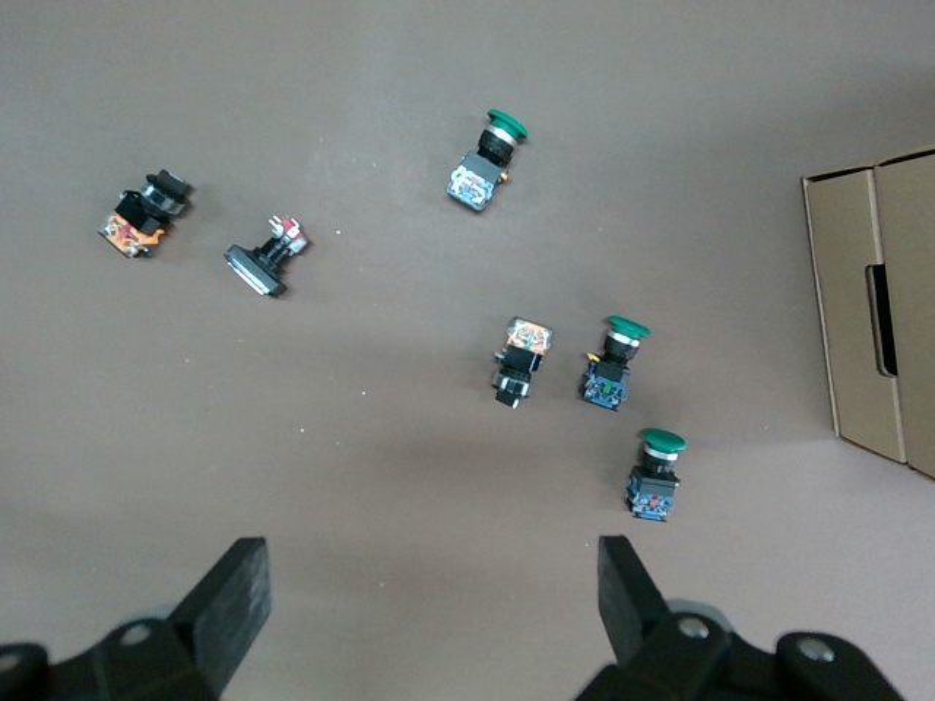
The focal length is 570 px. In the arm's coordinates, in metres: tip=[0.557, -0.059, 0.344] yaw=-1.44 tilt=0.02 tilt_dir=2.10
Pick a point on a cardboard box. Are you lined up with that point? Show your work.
Cardboard box: pixel (871, 212)
Where the gripper would land: (464, 370)
Offset right in the image ≈ 0.307 m
Offset up in the image ≈ 0.129 m
Image right, in the arm's axes = (cos(yaw), sin(yaw)) = (cos(-1.44), sin(-1.44)) = (0.130, -0.991)
Image up, in the arm's axes = (-sin(yaw), cos(yaw)) = (0.991, 0.130)
Move = offset right * image right + offset up * image up = 0.307 * (0.130, -0.991) + 0.129 * (0.991, 0.130) = (0.168, -0.287) m
New position = tip + move = (0.557, -0.059) + (0.168, -0.287) = (0.725, -0.346) m
Length of the move = sqrt(0.168^2 + (-0.287)^2) = 0.333 m
Lined up (within 0.02 m)? 0.333 >= 0.02, so no
